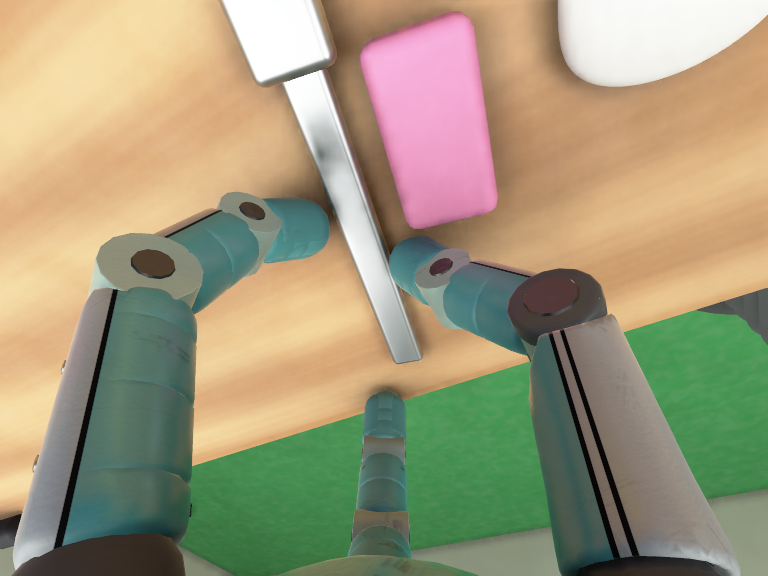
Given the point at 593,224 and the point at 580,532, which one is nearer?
the point at 580,532

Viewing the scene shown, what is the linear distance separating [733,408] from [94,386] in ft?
5.937

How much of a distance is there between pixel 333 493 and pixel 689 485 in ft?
6.570

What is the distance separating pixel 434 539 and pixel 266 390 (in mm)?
2253

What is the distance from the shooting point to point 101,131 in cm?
11.9

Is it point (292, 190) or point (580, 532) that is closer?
point (580, 532)

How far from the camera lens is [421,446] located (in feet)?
5.148

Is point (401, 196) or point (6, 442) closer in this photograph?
point (401, 196)

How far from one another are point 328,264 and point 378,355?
0.048 meters

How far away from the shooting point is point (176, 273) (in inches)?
3.00

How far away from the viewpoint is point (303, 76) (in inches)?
4.07

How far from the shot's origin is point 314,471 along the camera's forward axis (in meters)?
1.717

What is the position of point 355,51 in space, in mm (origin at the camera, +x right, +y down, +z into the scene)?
(-7, -61, 104)

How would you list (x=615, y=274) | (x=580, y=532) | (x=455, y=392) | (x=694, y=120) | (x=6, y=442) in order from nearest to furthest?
(x=580, y=532) → (x=694, y=120) → (x=615, y=274) → (x=6, y=442) → (x=455, y=392)

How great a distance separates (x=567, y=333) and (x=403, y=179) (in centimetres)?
6.0

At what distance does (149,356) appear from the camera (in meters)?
0.061

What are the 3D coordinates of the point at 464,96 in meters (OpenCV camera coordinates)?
(0.019, -0.045, 0.096)

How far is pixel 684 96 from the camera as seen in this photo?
106 mm

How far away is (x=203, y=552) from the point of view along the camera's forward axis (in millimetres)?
2296

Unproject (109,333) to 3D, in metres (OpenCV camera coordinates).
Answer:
(-0.042, 0.007, 0.062)

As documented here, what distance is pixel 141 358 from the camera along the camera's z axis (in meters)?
0.061

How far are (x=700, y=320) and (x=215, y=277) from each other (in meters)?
1.401

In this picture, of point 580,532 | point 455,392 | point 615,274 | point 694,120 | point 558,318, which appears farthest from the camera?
point 455,392
